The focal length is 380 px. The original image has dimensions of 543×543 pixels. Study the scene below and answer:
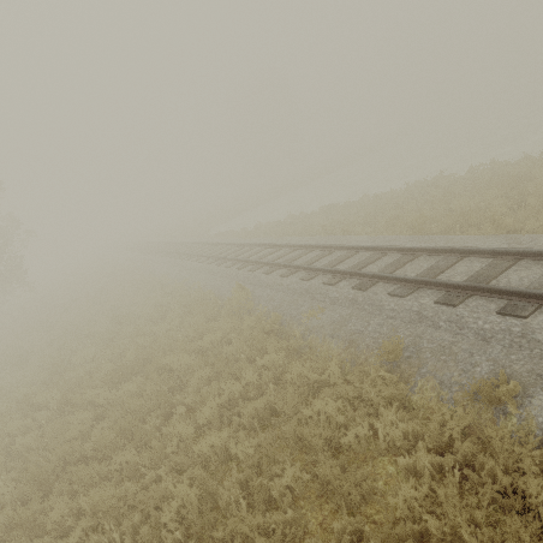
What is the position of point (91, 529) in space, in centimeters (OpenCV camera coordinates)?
(-280, 403, 579)

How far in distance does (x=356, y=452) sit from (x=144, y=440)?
4.16 meters

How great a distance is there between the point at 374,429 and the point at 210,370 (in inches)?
170

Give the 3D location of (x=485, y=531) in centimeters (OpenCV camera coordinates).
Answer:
(199, 241, 322)

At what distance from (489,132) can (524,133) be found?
315 inches

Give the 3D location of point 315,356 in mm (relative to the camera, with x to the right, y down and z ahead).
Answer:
(928, 1799, 7888)

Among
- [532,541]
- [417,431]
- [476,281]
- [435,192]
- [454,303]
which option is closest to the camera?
[532,541]

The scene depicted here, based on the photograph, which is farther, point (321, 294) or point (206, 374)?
point (321, 294)

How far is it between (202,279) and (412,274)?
405 inches

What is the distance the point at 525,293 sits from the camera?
5.85 metres

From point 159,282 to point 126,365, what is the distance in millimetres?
10284

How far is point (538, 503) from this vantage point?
329 cm

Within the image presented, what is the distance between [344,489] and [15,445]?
29.2ft

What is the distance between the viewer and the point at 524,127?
31.4 m

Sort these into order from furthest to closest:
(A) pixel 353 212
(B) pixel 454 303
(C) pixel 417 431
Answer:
1. (A) pixel 353 212
2. (B) pixel 454 303
3. (C) pixel 417 431

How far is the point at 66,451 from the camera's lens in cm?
768

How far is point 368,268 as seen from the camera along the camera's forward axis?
10152 mm

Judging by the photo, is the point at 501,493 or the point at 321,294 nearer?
the point at 501,493

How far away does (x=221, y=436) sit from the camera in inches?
233

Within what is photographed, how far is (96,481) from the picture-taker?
20.6 feet

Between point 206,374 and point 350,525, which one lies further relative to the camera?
point 206,374

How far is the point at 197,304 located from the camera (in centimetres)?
1310

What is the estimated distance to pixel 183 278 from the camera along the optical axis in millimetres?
19110
